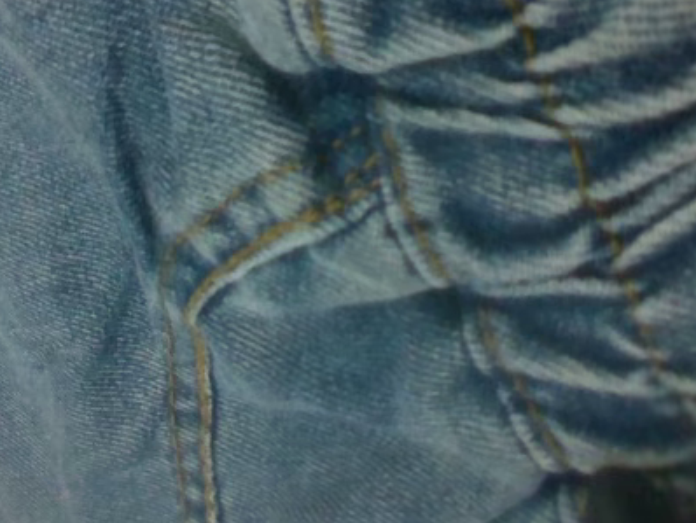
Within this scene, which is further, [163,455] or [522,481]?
[163,455]

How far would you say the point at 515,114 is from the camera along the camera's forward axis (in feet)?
0.344

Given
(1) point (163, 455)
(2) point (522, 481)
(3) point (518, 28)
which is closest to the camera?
(3) point (518, 28)

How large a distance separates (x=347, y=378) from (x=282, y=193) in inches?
1.09

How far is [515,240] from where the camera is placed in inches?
4.35

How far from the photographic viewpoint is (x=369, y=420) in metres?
0.139

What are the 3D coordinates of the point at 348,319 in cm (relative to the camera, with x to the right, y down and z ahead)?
(0.0, 0.7, 13.3)

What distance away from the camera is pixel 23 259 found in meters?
0.179

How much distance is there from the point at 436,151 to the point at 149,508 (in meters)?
0.100

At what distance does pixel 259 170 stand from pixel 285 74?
0.039 ft

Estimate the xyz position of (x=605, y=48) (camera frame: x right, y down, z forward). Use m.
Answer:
(0.023, -0.019, 0.097)

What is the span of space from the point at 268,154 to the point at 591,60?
4.1cm

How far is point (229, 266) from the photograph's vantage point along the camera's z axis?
0.137 metres

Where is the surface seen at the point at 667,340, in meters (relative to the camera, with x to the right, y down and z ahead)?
(0.030, 0.008, 0.105)

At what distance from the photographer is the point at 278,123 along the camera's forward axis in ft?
0.402

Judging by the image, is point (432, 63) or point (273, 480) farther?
point (273, 480)

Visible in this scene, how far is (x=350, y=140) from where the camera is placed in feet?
0.388

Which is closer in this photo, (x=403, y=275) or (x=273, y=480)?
(x=403, y=275)

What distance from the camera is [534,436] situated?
12.1cm

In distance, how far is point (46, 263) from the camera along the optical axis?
176 millimetres

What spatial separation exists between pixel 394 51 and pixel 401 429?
51mm

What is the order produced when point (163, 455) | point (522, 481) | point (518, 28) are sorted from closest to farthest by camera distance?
point (518, 28) < point (522, 481) < point (163, 455)
